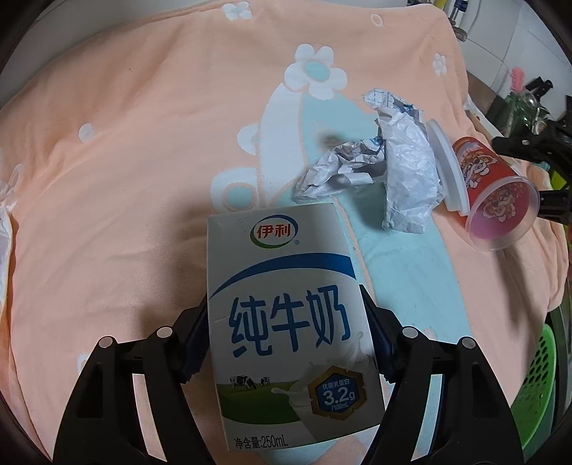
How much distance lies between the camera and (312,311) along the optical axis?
79 mm

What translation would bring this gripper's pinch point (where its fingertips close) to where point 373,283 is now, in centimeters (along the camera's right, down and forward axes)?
(5.6, -0.1, 0.3)

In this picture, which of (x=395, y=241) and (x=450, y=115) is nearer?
(x=395, y=241)

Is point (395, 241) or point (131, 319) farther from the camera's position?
point (395, 241)

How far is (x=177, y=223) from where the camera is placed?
0.139 metres

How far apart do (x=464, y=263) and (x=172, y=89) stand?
1.102 ft

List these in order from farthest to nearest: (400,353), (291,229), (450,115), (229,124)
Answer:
(450,115) > (229,124) > (291,229) > (400,353)

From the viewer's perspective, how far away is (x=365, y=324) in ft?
0.252

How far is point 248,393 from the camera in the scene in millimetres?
62

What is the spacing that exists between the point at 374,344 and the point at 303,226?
2.35 inches

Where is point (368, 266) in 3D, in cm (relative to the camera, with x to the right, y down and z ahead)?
(5.3, 2.4, 13.9)

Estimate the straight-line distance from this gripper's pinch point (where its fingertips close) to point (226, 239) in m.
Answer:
0.054

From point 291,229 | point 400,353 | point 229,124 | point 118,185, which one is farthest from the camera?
point 229,124

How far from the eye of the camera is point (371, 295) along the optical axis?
0.423ft

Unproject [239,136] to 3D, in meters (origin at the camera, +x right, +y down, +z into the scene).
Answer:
(-0.045, -0.090, 0.192)

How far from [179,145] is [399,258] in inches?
8.24

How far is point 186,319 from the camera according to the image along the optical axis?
8.0 cm

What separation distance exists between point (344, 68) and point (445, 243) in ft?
0.910

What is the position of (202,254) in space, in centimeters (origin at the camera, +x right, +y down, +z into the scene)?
(-5.3, 1.5, 13.0)

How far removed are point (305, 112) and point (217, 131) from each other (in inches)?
4.09

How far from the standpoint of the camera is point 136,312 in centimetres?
10.4

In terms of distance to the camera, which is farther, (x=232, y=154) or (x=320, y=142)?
(x=320, y=142)

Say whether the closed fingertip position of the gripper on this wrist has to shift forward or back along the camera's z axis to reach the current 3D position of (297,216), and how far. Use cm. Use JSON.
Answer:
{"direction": "back", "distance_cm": 3.0}

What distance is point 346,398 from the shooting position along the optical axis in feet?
0.199

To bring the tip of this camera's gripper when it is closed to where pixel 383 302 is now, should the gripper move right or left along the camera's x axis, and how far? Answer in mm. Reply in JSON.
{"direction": "right", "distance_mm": 62}

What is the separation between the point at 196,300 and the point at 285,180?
0.108 m

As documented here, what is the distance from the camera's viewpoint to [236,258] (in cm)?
9.1
